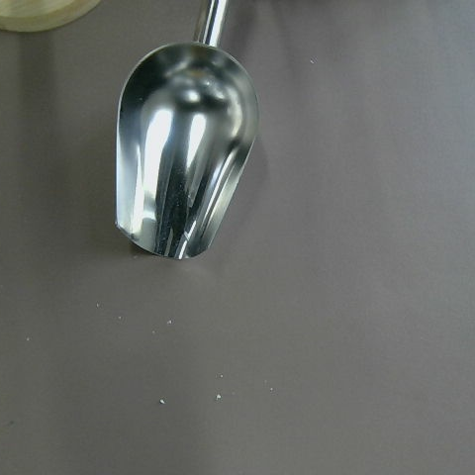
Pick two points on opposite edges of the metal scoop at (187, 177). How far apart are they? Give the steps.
Real size: about 15.0 cm
Endpoints: (187, 43), (187, 257)
Size in pixels = 257 - 43 = 214 px
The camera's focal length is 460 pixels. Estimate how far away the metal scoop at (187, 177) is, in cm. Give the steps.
Distance = focal length * real size / size in pixels = 460 * 15.0 / 214 = 32.2 cm
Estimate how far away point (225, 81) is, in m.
0.323
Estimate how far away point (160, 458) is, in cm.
32.0
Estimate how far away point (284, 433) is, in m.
0.323
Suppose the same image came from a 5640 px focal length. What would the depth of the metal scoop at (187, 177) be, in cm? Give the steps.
Distance = focal length * real size / size in pixels = 5640 * 15.0 / 214 = 395.3 cm
